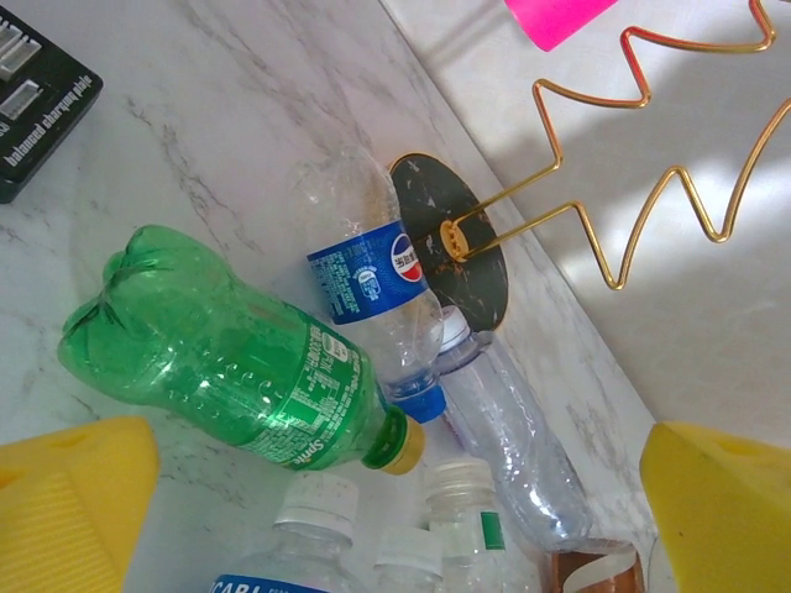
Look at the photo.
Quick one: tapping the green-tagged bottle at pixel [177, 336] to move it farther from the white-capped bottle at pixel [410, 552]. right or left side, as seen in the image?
Right
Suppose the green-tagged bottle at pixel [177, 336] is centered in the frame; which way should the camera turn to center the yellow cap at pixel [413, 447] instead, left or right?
Right
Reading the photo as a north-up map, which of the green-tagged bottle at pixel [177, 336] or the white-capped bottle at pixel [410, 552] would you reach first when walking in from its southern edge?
The white-capped bottle
